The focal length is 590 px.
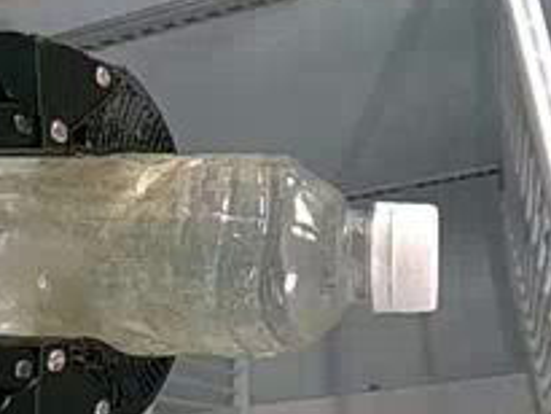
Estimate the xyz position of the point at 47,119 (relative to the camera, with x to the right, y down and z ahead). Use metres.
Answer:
(-0.051, -0.019, 0.142)

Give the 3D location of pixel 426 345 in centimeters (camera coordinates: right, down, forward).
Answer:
(14.6, 13.4, 54.4)

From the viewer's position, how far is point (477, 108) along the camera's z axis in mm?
452

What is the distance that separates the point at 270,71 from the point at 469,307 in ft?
0.980

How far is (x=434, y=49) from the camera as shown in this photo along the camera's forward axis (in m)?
0.391

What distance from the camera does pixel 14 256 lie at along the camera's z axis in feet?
0.500

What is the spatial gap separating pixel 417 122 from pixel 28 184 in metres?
0.367

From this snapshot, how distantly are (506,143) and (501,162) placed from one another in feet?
0.215

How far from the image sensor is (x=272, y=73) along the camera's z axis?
1.358ft

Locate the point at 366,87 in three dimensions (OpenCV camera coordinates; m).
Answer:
(0.068, -0.087, 0.429)

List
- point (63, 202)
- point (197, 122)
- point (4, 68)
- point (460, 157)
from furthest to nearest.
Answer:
point (460, 157) → point (197, 122) → point (63, 202) → point (4, 68)

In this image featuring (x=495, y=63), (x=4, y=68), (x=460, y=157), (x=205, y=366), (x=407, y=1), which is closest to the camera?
(x=4, y=68)

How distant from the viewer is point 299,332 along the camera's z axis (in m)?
0.146

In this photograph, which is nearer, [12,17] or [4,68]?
[4,68]

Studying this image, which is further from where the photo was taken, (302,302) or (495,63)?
(495,63)

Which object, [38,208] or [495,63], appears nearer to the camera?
[38,208]

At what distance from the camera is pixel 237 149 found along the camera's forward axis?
1.657 feet

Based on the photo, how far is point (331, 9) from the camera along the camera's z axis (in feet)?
1.175

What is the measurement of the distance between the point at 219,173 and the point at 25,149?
43mm

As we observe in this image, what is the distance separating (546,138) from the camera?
0.683 ft

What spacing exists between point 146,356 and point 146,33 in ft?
0.850

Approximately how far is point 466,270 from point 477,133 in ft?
0.479

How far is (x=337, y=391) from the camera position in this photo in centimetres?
55.8
